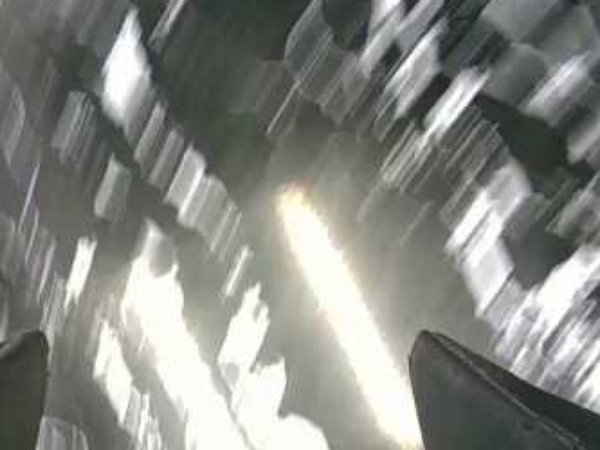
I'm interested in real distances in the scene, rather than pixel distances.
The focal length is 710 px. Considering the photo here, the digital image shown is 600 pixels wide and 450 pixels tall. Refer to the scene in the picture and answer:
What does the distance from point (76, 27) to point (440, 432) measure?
0.238 m

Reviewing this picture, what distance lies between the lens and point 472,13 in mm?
248

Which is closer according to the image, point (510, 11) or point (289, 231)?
point (510, 11)

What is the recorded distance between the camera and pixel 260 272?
0.990 ft

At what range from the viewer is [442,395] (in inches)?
5.24

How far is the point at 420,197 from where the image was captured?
0.890ft

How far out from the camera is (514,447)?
3.90 inches

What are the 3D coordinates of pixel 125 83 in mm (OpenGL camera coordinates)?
(-74, 60, -297)

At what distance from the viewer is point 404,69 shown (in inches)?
10.25

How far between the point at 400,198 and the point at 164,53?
0.112 metres

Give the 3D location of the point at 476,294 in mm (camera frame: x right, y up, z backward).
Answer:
(67, -27, -275)

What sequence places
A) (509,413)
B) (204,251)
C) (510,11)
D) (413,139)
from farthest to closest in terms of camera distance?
(204,251) > (413,139) > (510,11) > (509,413)

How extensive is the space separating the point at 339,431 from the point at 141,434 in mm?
106

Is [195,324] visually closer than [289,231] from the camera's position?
No

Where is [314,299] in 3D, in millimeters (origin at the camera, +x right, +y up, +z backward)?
(6, -32, -297)

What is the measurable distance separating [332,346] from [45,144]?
0.159m

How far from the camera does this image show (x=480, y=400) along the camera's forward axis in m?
0.112

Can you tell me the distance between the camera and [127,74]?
29.5 cm

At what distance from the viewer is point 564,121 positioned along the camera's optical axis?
24.9 centimetres

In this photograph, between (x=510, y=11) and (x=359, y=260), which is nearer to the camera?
(x=510, y=11)

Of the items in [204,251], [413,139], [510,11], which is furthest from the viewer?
[204,251]

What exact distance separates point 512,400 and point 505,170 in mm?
166

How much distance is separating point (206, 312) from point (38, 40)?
0.464ft
